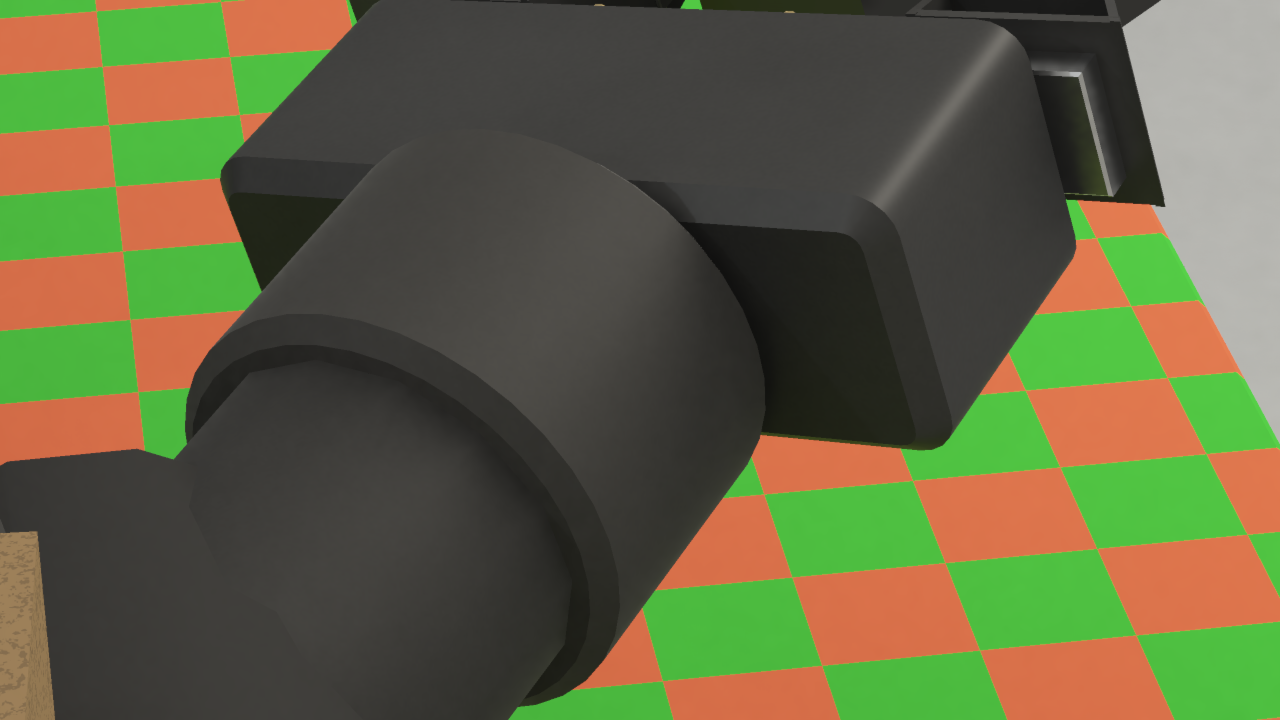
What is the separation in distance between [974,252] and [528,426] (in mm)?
77

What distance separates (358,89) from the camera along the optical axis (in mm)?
657

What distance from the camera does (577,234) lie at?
59.5 cm

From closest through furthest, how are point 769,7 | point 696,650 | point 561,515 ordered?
1. point 561,515
2. point 769,7
3. point 696,650

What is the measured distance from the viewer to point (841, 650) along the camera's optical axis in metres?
0.834

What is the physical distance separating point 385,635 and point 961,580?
315 millimetres

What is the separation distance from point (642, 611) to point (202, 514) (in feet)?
0.961

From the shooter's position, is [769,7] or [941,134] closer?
[941,134]

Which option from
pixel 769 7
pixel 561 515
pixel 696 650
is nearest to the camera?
pixel 561 515

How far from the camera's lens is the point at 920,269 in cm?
60.0

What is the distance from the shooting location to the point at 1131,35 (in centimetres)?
302.3

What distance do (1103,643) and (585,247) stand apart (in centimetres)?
27.0

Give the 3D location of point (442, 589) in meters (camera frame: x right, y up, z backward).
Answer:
(-0.026, -0.030, -0.564)

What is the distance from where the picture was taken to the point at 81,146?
101.5 cm

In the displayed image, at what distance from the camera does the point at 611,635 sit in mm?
593

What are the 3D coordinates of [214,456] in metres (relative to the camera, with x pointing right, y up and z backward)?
(-0.056, -0.013, -0.572)

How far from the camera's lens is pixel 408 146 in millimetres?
618

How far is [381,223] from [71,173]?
1.372 feet

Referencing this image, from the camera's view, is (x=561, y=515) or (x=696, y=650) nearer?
(x=561, y=515)

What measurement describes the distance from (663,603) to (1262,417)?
5.67 inches

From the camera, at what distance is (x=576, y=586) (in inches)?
23.08

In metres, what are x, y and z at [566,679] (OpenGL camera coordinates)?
(-0.010, -0.044, -0.601)

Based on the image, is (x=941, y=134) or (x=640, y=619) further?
(x=640, y=619)
